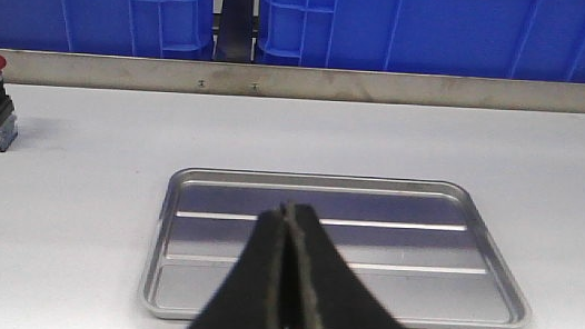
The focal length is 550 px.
you're the gripper. is the silver-grey metal tray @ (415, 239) less than 20 inches from your fingertips? (Y/N) -> Y
